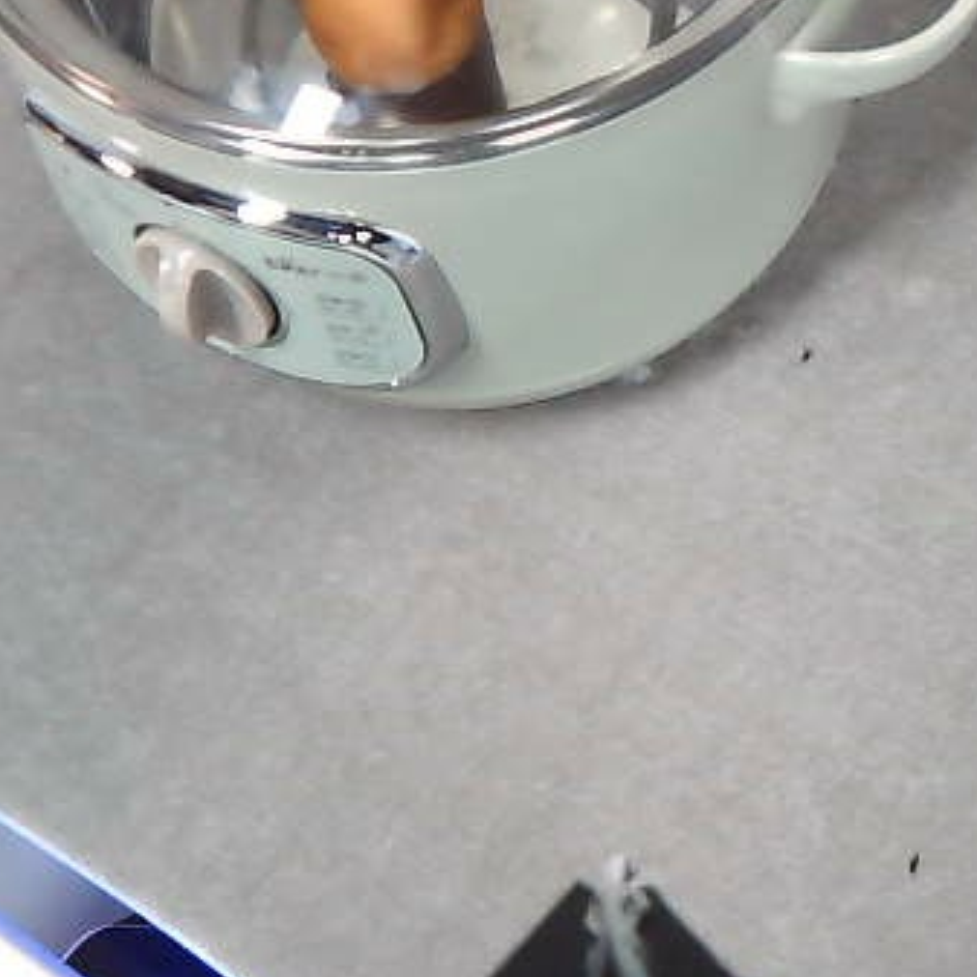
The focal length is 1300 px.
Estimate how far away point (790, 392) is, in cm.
42.3
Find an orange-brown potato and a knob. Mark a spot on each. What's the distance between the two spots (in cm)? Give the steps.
Orange-brown potato: pixel (389, 27), depth ≈ 36.3 cm
Knob: pixel (204, 294), depth ≈ 33.5 cm
Gap in the image plane ≈ 9.2 cm
Depth gap = 36.3 − 33.5 = 2.8 cm
Distance = √(gap in the image plane² + depth gap²) = √(9.2² + 2.8²) = 9.6 cm
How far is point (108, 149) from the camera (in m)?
0.32
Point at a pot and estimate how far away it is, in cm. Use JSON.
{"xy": [500, 236], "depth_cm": 32.4}
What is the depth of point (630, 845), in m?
0.38
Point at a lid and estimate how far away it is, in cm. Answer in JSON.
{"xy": [204, 53], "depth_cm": 41.4}
